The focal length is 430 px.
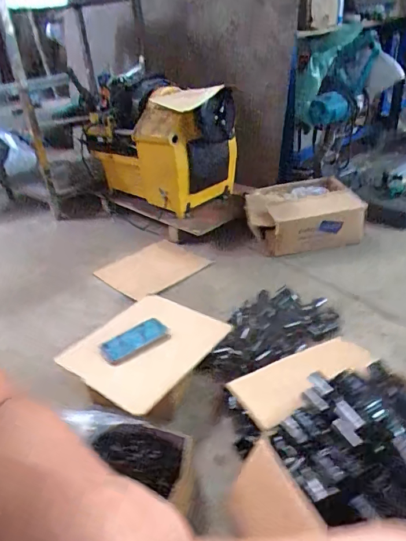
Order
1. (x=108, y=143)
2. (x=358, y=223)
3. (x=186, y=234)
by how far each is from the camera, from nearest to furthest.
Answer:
(x=358, y=223) → (x=186, y=234) → (x=108, y=143)

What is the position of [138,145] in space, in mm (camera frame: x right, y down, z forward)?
(-247, -478, 1635)

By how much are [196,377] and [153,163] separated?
0.919 m

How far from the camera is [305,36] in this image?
1.947m

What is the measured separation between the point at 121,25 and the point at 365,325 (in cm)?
187.2

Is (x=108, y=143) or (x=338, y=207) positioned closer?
(x=338, y=207)

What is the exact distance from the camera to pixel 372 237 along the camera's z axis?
4.496ft

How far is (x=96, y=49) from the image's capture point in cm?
225.1

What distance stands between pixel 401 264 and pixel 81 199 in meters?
1.336

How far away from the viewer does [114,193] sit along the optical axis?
5.968 ft

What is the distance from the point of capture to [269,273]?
4.397 feet

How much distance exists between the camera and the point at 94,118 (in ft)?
5.886

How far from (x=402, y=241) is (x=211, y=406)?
0.836 m

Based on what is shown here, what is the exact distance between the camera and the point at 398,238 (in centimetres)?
135.2

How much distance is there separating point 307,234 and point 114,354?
0.804 m

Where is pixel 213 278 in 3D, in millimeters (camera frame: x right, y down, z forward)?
(32, 25, 1368)

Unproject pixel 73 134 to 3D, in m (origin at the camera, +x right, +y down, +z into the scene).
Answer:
(-0.571, -0.599, 1.876)

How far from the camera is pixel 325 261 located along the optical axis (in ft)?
4.735

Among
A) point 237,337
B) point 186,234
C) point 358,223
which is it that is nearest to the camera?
point 237,337

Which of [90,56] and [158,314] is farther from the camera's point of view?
[90,56]

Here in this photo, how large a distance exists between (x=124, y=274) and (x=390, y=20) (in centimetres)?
149.2

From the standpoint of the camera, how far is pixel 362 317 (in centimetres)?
111.1

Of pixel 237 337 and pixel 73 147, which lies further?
pixel 73 147
